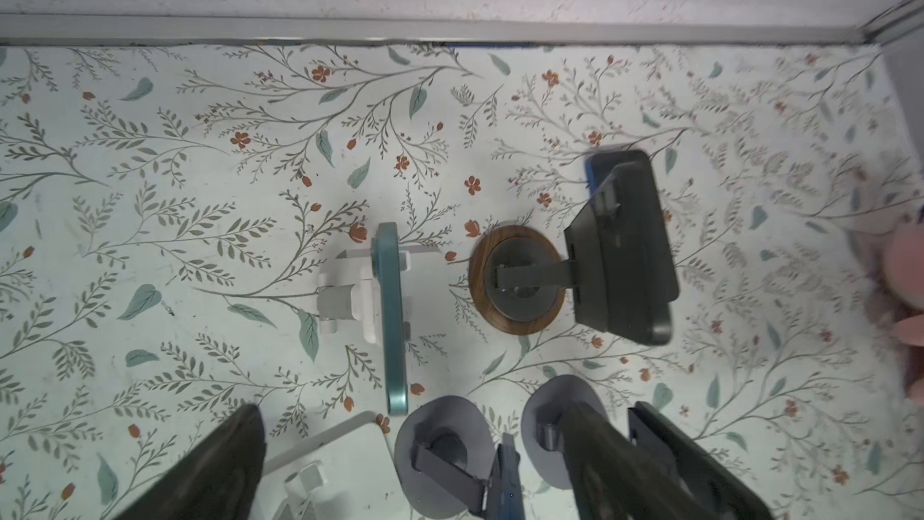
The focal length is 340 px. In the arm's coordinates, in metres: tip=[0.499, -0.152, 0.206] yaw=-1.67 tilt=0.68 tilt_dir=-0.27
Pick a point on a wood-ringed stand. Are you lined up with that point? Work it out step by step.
Wood-ringed stand: pixel (518, 280)
Where the gripper would land if lowered vertically: (403, 396)
Gap right in the image ~ 0.108 m
Gap up in the image ~ 0.048 m
Image right, in the arm's axes = (cos(yaw), sin(yaw)) = (cos(-1.67), sin(-1.67)) = (-0.099, -0.995)
Image up, in the arm's axes = (-sin(yaw), cos(yaw)) = (0.995, -0.099)
Move = gap right * image right + gap up * image up = 0.108 * (-0.099, -0.995) + 0.048 * (0.995, -0.099) = (0.037, -0.112) m
Goal = tip + move = (0.499, -0.152) + (0.037, -0.112) = (0.536, -0.264) m
Length of the move = sqrt(0.037**2 + (-0.112)**2) = 0.118 m
Lined up (within 0.02 m)? 0.118 >= 0.02, so no
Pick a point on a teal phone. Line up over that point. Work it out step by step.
Teal phone: pixel (391, 322)
Where the gripper would land if lowered vertically: (403, 396)
Gap right in the image ~ -0.004 m
Gap up in the image ~ 0.025 m
Image right, in the arm's axes = (cos(yaw), sin(yaw)) = (cos(-1.67), sin(-1.67)) = (-0.099, -0.995)
Image up, in the arm's axes = (-sin(yaw), cos(yaw)) = (0.995, -0.099)
Move = gap right * image right + gap up * image up = -0.004 * (-0.099, -0.995) + 0.025 * (0.995, -0.099) = (0.025, 0.002) m
Goal = tip + move = (0.499, -0.152) + (0.025, 0.002) = (0.524, -0.150) m
Length of the move = sqrt(0.025**2 + 0.002**2) = 0.025 m
Lined up before the move (within 0.02 m)? 0.025 >= 0.02, so no
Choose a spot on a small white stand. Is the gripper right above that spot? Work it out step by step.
Small white stand: pixel (350, 289)
Where the gripper would land if lowered vertically: (403, 396)
Gap right in the image ~ -0.025 m
Gap up in the image ~ 0.039 m
Image right, in the arm's axes = (cos(yaw), sin(yaw)) = (cos(-1.67), sin(-1.67)) = (-0.099, -0.995)
Image up, in the arm's axes = (-sin(yaw), cos(yaw)) = (0.995, -0.099)
Move = gap right * image right + gap up * image up = -0.025 * (-0.099, -0.995) + 0.039 * (0.995, -0.099) = (0.041, 0.021) m
Goal = tip + move = (0.499, -0.152) + (0.041, 0.021) = (0.540, -0.131) m
Length of the move = sqrt(0.041**2 + 0.021**2) = 0.046 m
Lined up (within 0.02 m)? 0.046 >= 0.02, so no
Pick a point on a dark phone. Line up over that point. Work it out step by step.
Dark phone: pixel (645, 269)
Where the gripper would land if lowered vertically: (403, 396)
Gap right in the image ~ 0.091 m
Gap up in the image ~ 0.042 m
Image right, in the arm's axes = (cos(yaw), sin(yaw)) = (cos(-1.67), sin(-1.67)) = (-0.099, -0.995)
Image up, in the arm's axes = (-sin(yaw), cos(yaw)) = (0.995, -0.099)
Move = gap right * image right + gap up * image up = 0.091 * (-0.099, -0.995) + 0.042 * (0.995, -0.099) = (0.033, -0.095) m
Goal = tip + move = (0.499, -0.152) + (0.033, -0.095) = (0.532, -0.247) m
Length of the move = sqrt(0.033**2 + (-0.095)**2) = 0.101 m
Lined up before the move (within 0.02 m)? 0.101 >= 0.02, so no
